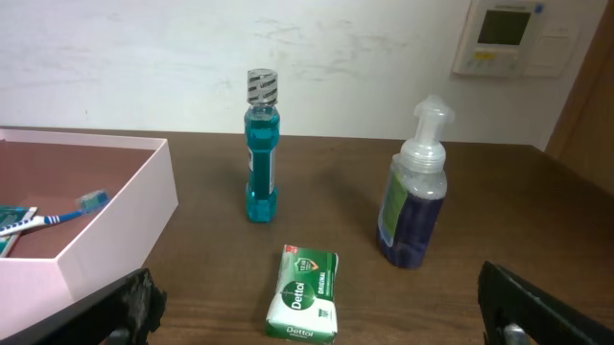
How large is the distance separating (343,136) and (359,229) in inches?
11.52

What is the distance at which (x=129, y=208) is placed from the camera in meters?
0.279

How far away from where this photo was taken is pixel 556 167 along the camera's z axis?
0.587 metres

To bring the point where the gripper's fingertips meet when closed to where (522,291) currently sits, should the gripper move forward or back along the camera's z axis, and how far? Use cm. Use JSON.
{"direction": "back", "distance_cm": 2.2}

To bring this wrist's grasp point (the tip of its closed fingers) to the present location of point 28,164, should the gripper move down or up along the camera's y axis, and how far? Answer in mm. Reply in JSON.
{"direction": "up", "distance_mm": 43}

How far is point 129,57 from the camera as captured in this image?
0.541m

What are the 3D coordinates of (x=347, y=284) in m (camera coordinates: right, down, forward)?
(0.044, 0.113, 0.312)

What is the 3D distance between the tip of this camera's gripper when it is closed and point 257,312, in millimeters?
208

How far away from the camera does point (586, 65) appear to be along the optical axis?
581mm

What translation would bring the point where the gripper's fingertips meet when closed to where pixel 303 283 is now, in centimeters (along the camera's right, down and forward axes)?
(0.0, 6.1, 17.2)

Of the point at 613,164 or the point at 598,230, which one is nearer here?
the point at 598,230

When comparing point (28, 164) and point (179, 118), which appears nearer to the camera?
point (28, 164)

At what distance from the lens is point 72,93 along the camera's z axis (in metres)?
0.568

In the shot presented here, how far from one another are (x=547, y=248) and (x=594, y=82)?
0.406 meters

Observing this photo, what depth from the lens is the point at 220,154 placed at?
538 millimetres

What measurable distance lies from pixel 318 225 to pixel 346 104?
30.1 centimetres

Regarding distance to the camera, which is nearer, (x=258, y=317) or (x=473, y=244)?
(x=258, y=317)

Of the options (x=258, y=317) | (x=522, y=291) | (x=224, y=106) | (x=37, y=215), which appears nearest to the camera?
(x=522, y=291)

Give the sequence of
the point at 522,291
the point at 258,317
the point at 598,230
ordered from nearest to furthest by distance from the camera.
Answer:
the point at 522,291, the point at 258,317, the point at 598,230

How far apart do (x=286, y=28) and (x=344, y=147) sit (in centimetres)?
23.6

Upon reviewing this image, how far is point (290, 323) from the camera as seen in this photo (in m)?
0.239

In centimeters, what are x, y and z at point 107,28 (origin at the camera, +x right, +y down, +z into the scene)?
(-32.8, -24.0, 51.6)

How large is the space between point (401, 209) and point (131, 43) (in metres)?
0.518

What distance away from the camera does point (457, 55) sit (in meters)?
0.563

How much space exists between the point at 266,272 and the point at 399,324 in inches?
5.29

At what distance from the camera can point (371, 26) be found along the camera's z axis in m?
0.536

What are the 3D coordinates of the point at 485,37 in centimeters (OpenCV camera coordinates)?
(32.0, -23.6, 54.3)
